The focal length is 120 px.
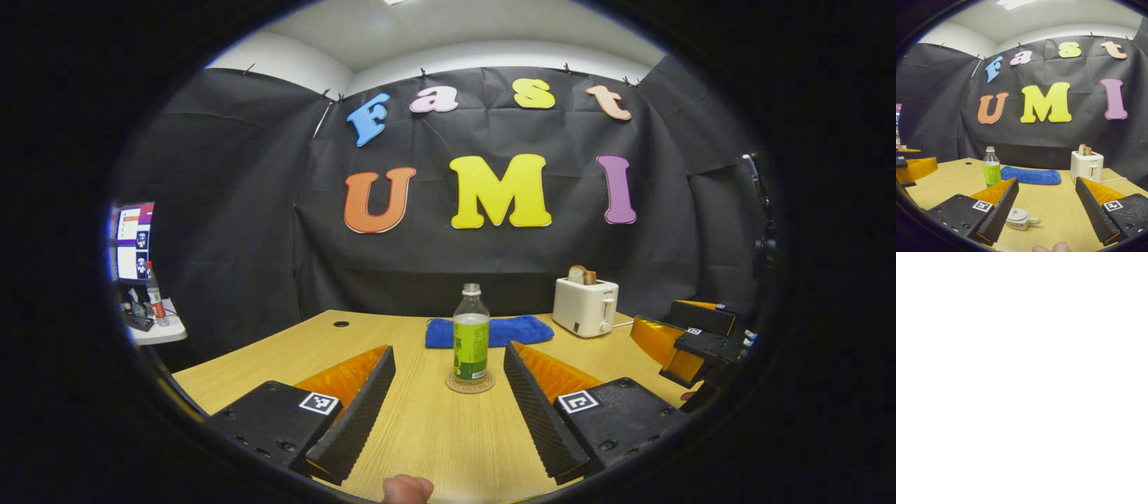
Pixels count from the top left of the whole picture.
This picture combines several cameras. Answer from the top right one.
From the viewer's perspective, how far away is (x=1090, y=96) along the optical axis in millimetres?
587

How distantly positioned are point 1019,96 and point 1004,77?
337 mm

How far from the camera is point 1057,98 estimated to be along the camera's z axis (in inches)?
27.93

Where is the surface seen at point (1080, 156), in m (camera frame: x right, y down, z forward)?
(0.243, 0.150, 0.417)

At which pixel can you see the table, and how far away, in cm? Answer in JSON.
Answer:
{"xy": [1050, 211], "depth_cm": 24.6}

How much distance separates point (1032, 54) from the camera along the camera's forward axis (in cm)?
91.7

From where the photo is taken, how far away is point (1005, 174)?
569mm

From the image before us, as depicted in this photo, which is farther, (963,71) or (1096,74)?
(963,71)

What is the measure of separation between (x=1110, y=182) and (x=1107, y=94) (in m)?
0.576

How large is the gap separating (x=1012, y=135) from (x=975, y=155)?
0.491m

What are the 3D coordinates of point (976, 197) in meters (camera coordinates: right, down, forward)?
(-0.052, 0.078, 0.084)

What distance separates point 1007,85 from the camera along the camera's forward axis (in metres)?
0.949

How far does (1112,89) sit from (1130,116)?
0.221m

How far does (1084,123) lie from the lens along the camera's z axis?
593mm

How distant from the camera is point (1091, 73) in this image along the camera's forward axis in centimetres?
60.5

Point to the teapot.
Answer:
(1019,218)

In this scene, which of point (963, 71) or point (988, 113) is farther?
point (963, 71)

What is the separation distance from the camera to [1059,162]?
649 millimetres

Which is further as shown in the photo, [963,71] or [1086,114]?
[963,71]
